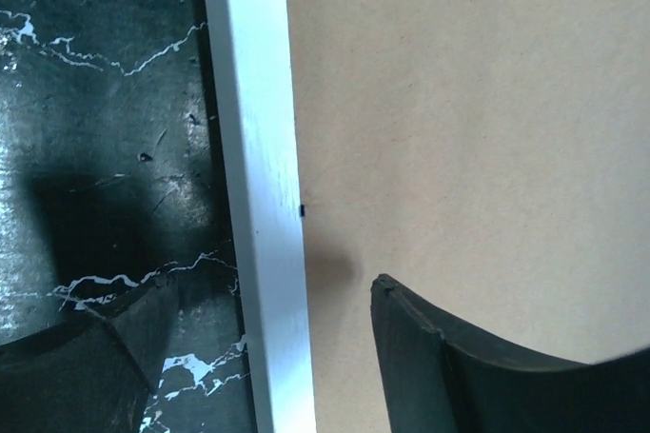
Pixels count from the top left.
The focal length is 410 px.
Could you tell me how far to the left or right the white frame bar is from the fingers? 5 mm left
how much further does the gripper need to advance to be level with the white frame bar 41 mm
